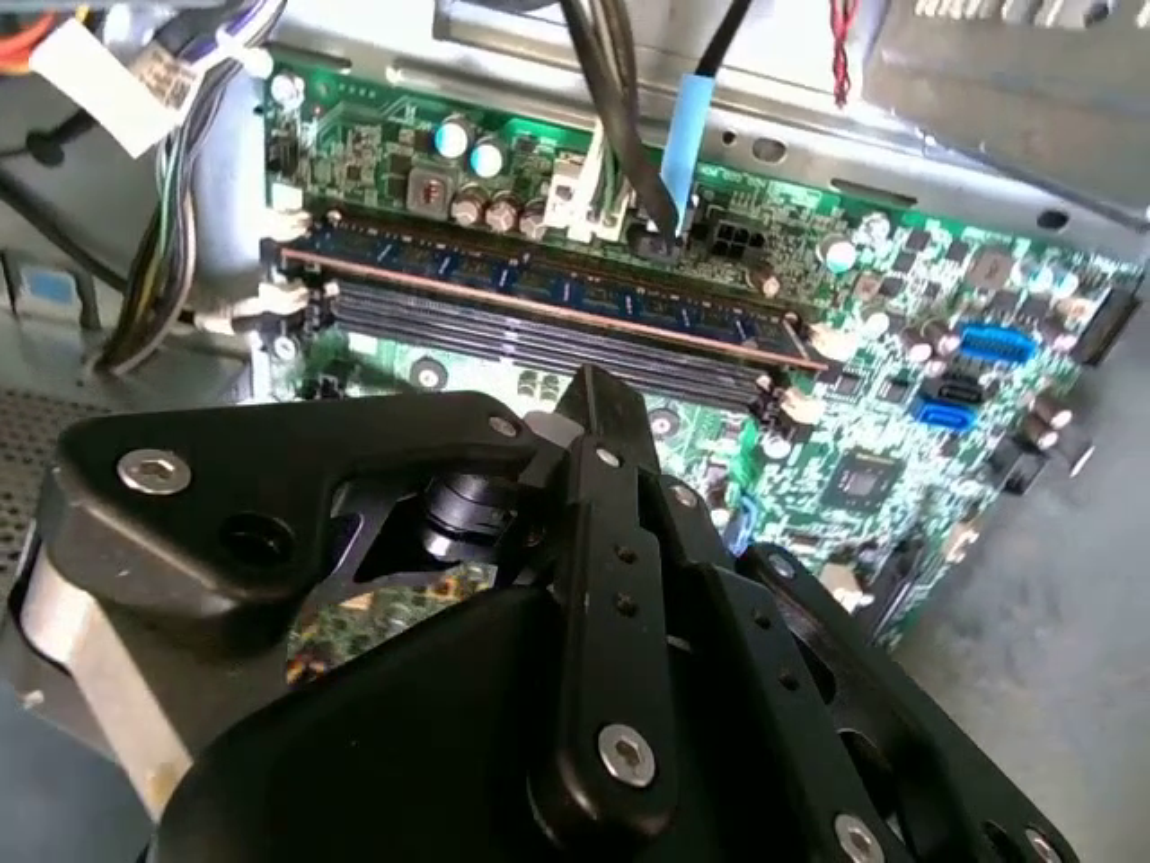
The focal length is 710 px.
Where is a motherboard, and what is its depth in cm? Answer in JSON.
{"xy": [823, 358], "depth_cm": 18.9}
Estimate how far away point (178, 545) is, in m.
0.063
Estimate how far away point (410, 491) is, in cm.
10.2
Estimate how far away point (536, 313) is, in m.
0.206
